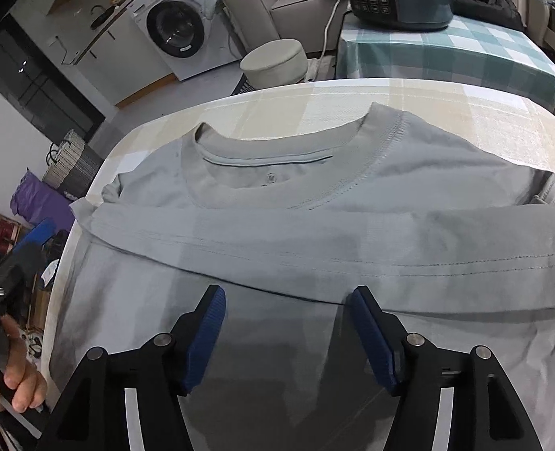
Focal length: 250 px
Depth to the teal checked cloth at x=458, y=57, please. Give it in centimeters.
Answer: 35.7
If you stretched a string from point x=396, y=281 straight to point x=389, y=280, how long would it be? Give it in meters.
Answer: 0.004
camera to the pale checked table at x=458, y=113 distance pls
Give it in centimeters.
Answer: 15.3
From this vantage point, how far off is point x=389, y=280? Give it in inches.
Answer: 4.5
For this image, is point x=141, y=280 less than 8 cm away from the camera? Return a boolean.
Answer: False
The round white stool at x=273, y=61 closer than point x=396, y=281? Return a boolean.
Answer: False
